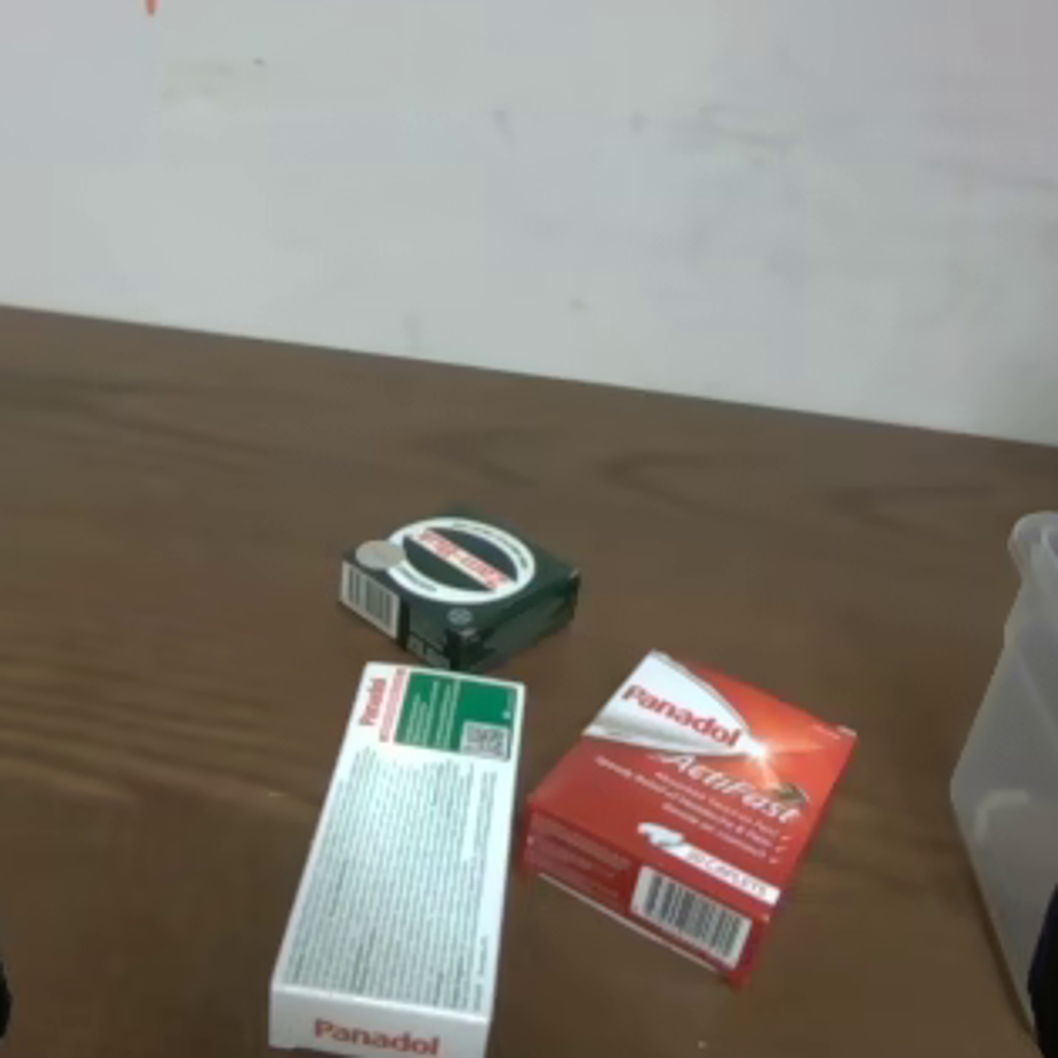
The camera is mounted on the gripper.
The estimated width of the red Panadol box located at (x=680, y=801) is 6.8cm.
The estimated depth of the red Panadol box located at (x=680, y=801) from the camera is 30.1cm.
